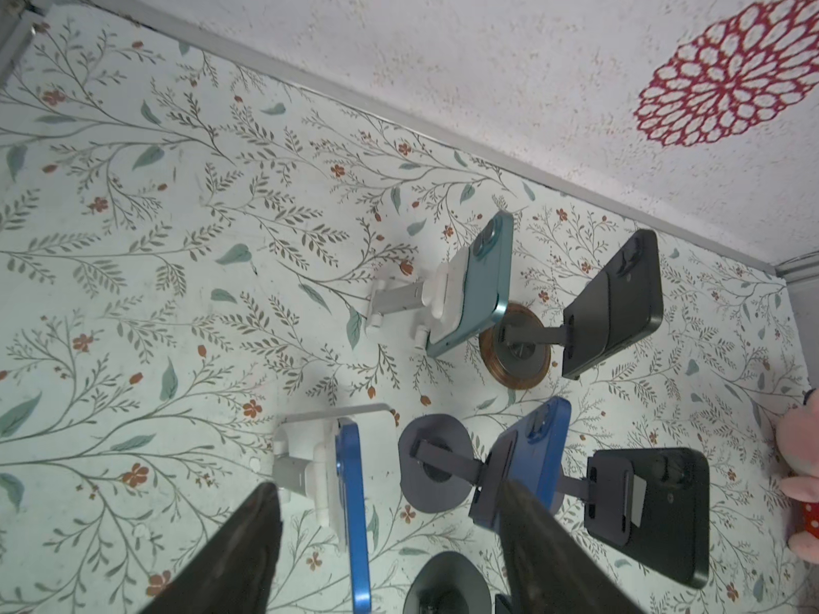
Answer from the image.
Prompt: If the photo is rotated 180 degrees, on which side of the dark phone seen at <615, 312> does the teal phone seen at <478, 284> appear, left or right?
Response: right

Prompt: Which way should I push the dark phone seen at <615, 312> to get it farther from the teal phone seen at <478, 284>: left or right, from the camera's view?
Response: right

